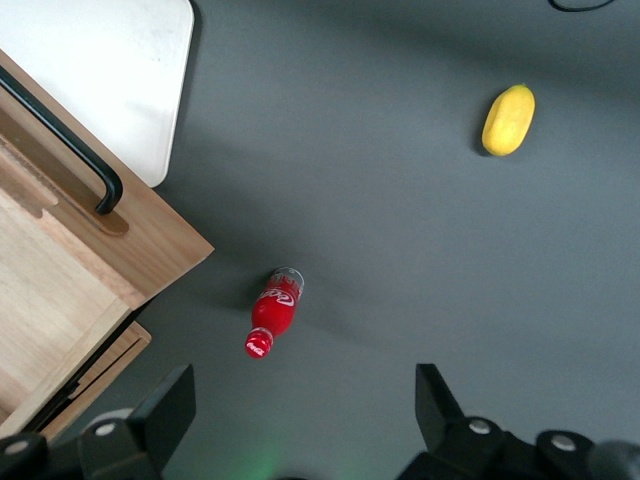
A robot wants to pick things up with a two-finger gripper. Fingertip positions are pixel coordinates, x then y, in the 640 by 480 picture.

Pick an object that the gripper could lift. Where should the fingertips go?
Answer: [[240, 311], [290, 349]]

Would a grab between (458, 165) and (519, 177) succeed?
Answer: No

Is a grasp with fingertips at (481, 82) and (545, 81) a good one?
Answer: No

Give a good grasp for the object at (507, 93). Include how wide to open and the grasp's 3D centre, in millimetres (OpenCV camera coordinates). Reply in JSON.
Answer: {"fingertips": [[477, 110], [529, 132]], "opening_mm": 76, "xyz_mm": [236, -156, 504]}

